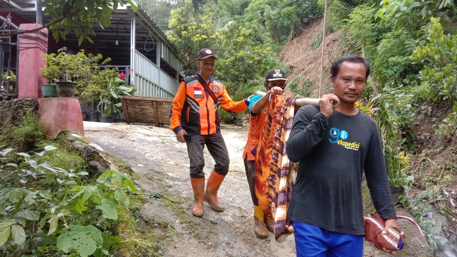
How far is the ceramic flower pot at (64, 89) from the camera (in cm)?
572.7
